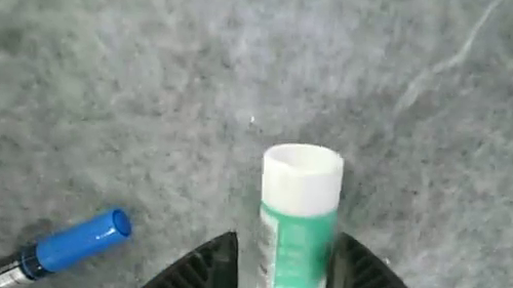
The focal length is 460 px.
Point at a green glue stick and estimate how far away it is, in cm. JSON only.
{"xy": [298, 237], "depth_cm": 11.4}
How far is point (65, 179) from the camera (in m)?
0.132
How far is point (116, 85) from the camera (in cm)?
12.1
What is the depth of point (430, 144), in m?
0.124
